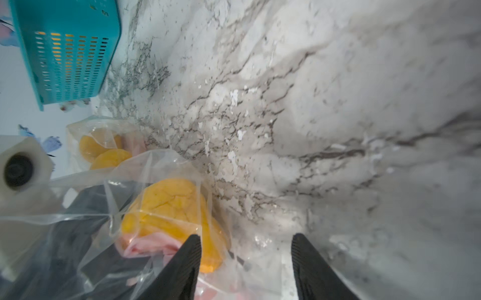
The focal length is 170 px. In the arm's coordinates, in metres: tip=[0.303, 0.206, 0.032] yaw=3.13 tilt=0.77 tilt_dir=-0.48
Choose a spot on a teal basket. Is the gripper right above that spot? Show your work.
Teal basket: at (69, 31)
Going straight down, the gripper lands at: (269, 223)
Offset right in the image ≈ -0.267 m
Offset up in the image ≈ 0.173 m
Image right, in the arm's axes = (cos(yaw), sin(yaw)) = (cos(3.13), sin(3.13)) = (-1.000, 0.012)
Image up, in the arm's axes = (-sin(yaw), cos(yaw)) = (-0.012, -1.000)
Move = offset right × image right + offset up × image up = -0.267 × (-1.000, 0.012) + 0.173 × (-0.012, -1.000) = (0.265, -0.176) m
New position = tip + move = (0.303, 0.206) + (0.265, -0.176) = (0.568, 0.030) m
Distance to move = √(0.265² + (-0.176)²) = 0.318 m
Lined up (within 0.02 m)? 0.318 ≥ 0.02, so no
